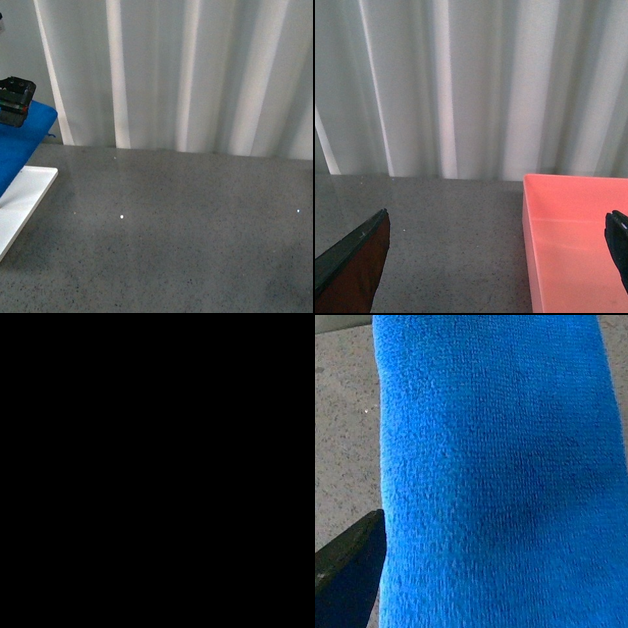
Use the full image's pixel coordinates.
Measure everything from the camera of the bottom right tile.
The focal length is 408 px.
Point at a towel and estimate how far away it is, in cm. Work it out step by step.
Location: (500, 467)
Endpoints: (380, 453), (624, 450)
Size in pixels = √((624 − 380)² + (453 − 450)²) = 244 px
True size ≈ 10.6 cm
Distance = focal length × true size / size in pixels = 408 × 10.6 / 244 = 17.7 cm
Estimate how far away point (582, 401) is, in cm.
18.4
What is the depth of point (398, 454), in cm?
16.6
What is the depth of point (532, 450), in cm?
16.8
